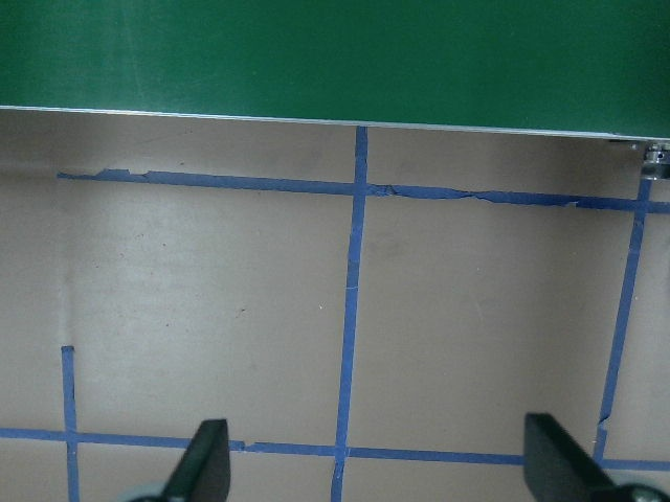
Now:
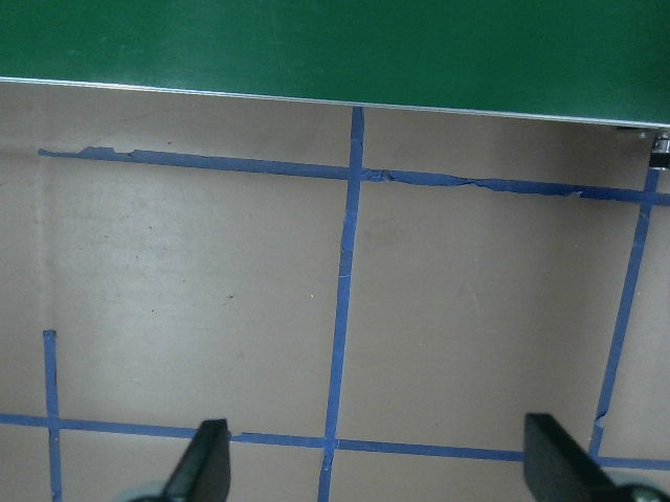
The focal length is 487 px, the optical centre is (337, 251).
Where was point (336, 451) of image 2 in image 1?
[347, 459]
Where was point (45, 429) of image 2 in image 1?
[63, 443]
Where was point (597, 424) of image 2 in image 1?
[600, 427]
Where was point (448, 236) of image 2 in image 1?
[450, 247]
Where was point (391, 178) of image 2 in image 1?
[394, 192]
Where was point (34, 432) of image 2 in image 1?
[52, 446]
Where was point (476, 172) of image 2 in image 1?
[476, 185]
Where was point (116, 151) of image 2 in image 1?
[132, 172]
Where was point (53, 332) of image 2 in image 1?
[71, 347]
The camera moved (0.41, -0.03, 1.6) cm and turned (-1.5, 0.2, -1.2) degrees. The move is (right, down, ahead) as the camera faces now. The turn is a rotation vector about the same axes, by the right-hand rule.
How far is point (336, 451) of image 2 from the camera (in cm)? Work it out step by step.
Same point in image 1: (347, 459)
Lens distortion: small
Without the rotation = (347, 459) rotated by (1.5, -0.2, 1.2) degrees = (341, 444)
Disparity in y = 444 − 451 = -7 px, too small to triangulate
Estimated depth ≈ 44.0 cm
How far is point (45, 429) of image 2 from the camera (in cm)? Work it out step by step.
Same point in image 1: (63, 443)
Lens distortion: small
Without the rotation = (63, 443) rotated by (1.5, -0.2, 1.2) degrees = (60, 423)
Disparity in x = 60 − 45 = 15 px
Pixels from centre = 60 − 337 = -277 px
Depth = (focal length × move right − pixels from centre × move ahead) / disparity = (487 × 0.41 − (-277) × 1.6) / 15 = (199.67 − (-443.2)) / 15 = 642.87 / 15 = 42.9 cm
